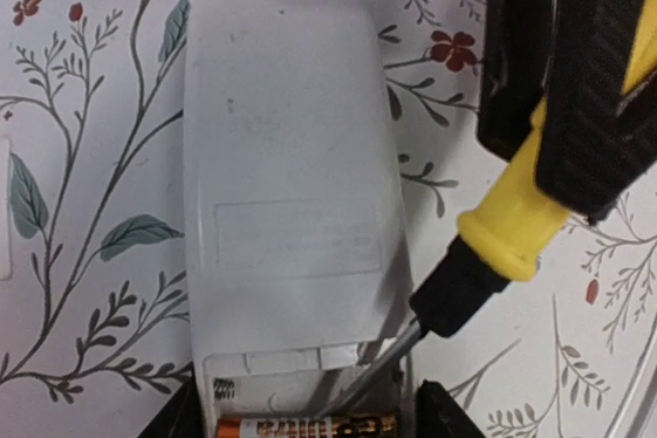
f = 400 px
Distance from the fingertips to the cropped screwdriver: 0.06 m.
